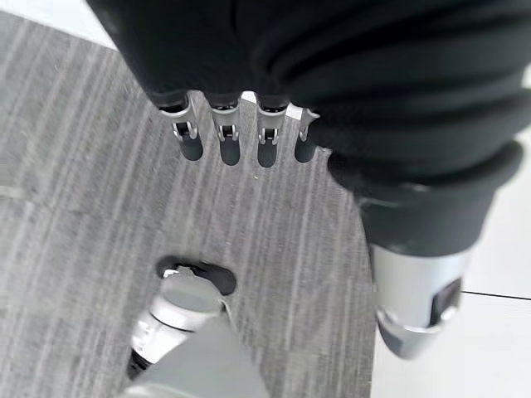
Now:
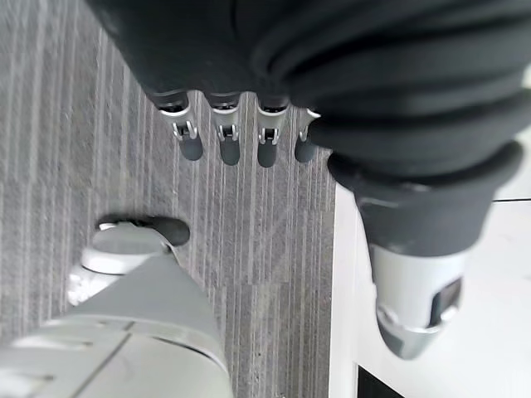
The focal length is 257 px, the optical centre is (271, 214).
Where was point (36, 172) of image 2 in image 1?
[119, 211]
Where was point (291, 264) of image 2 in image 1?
[330, 334]
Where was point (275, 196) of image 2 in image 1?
[321, 259]
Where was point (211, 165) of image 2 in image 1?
[264, 223]
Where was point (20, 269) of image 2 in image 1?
[81, 296]
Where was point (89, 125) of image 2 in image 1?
[171, 178]
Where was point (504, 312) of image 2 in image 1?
out of view
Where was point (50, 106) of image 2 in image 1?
[144, 159]
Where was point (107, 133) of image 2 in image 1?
[184, 185]
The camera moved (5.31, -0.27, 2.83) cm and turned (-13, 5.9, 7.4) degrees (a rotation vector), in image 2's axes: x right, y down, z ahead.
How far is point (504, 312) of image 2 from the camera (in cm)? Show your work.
Same point in image 1: out of view, so can't triangulate
Depth ≈ 36.9 cm
